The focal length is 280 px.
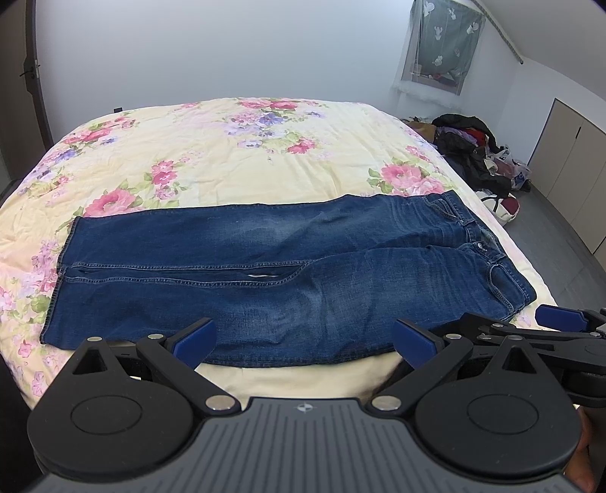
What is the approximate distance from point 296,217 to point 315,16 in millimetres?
2153

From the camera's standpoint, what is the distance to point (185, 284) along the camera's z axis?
0.462 meters

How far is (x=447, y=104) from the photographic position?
251.1 cm

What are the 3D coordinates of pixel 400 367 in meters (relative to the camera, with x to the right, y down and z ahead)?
(0.143, 0.167, 0.380)

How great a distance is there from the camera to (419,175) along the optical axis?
2.657 feet

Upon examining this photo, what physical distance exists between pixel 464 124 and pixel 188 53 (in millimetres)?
2664

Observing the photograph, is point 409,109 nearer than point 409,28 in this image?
No

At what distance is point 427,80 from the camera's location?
2.303 meters

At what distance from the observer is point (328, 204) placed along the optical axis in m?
0.658

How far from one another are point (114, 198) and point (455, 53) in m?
3.190

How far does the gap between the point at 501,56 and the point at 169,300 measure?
3.824m

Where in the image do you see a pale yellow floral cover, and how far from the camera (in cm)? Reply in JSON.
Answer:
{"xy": [227, 151], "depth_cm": 80.1}

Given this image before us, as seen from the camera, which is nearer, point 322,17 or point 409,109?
point 322,17

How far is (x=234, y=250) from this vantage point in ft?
1.744

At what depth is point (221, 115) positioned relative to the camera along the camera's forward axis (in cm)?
101.6

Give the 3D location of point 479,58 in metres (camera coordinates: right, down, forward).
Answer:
(1.932, -2.160, 2.096)

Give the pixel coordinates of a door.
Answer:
[22,113]

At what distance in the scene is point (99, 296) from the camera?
0.409 meters
